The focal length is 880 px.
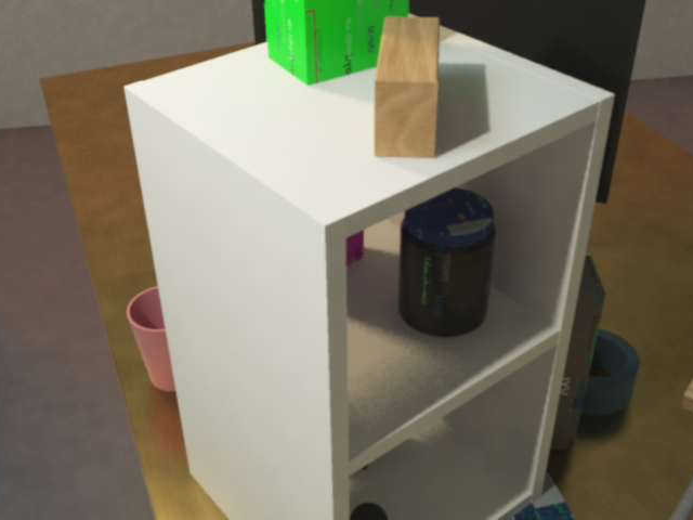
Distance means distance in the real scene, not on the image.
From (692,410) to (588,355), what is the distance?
16.9 cm

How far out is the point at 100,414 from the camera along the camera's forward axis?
7.540ft

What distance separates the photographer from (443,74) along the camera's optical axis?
2.379 feet

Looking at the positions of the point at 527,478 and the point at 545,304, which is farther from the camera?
the point at 527,478

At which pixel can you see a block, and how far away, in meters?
[407,88], 0.582 meters

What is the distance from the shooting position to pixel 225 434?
0.845 m

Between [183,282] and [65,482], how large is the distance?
1.532m

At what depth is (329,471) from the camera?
68.2 cm

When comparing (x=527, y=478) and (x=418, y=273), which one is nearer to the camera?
(x=418, y=273)

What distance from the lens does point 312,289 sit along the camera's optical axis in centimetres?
59.0

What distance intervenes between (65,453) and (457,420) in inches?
58.13

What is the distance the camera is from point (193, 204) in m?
0.694

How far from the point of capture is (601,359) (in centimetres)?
112.5

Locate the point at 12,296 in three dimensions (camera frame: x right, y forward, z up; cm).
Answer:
(-104.6, 271.1, -11.4)

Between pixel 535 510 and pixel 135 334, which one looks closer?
pixel 535 510

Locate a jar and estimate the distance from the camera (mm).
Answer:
(446, 263), 751 mm

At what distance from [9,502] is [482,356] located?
165.5 cm

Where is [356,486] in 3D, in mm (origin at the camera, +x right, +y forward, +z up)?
(11, 957, -246)

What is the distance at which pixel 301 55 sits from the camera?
0.701m
